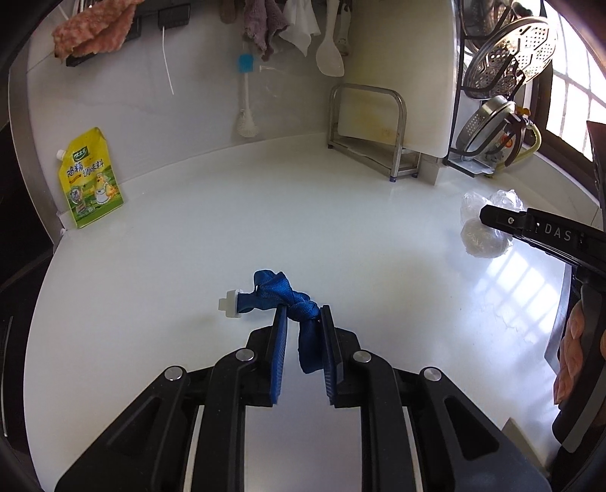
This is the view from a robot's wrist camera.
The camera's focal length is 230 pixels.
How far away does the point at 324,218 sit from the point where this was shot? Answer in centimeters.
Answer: The depth is 30.0 cm.
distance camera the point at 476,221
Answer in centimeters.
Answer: Roughly 16.5 cm from the viewpoint.
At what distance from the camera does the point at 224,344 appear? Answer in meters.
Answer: About 0.171 m.
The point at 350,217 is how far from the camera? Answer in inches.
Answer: Looks like 11.9 in.
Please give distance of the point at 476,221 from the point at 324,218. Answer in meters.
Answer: Approximately 0.187 m.
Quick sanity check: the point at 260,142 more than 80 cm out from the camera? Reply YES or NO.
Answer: NO
